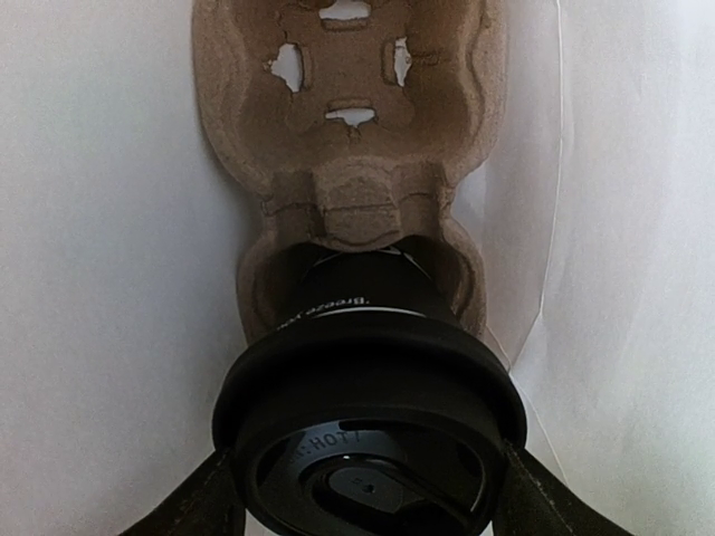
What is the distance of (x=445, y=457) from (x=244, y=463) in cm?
4.6

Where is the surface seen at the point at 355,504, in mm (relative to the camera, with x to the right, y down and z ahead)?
(-2, 62, 85)

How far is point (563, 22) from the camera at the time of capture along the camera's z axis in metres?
0.143

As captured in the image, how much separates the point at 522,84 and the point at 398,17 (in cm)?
6.8

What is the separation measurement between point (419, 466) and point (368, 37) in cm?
15.9

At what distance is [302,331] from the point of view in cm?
8.2

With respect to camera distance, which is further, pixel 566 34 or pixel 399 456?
pixel 566 34

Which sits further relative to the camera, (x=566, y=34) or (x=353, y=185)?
(x=566, y=34)

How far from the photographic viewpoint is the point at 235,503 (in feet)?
0.267

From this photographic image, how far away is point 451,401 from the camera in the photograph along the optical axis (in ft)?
0.240

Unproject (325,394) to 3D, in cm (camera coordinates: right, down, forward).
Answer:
(-0.7, 2.6, 7.2)

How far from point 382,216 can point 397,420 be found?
0.234 feet

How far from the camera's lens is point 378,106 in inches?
6.07

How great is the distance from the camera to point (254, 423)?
7.5 centimetres

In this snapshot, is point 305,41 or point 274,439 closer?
point 274,439

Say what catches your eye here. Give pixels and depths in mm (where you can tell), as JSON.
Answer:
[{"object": "cardboard carrier", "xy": [346, 134]}, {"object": "lidded coffee", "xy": [369, 413], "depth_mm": 69}]

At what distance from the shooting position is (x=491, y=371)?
82mm

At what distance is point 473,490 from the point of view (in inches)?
3.14
